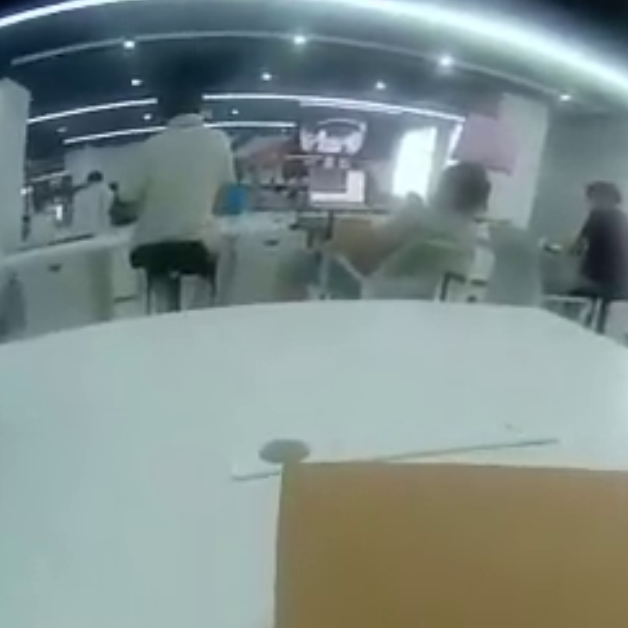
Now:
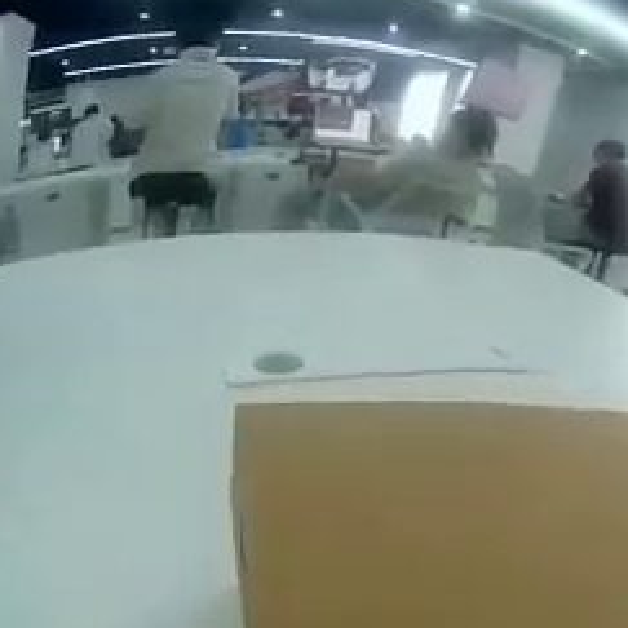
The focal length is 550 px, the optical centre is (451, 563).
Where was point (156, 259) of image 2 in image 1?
[162, 334]
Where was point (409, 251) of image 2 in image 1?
[412, 316]
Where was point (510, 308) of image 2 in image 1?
[518, 371]
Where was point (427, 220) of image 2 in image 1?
[427, 281]
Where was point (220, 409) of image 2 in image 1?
[232, 498]
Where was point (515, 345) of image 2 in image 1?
[526, 410]
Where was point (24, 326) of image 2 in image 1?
[30, 407]
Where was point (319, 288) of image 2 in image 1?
[325, 361]
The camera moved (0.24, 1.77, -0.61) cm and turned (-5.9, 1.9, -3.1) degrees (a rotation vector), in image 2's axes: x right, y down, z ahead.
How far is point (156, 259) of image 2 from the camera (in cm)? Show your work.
Match in image 1: (162, 334)
Lens distortion: too large to triangulate
Depth by eye ≈ 59.4 cm
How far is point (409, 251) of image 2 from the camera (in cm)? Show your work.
Match in image 1: (412, 316)
Lens distortion: too large to triangulate
Depth by eye ≈ 79.4 cm
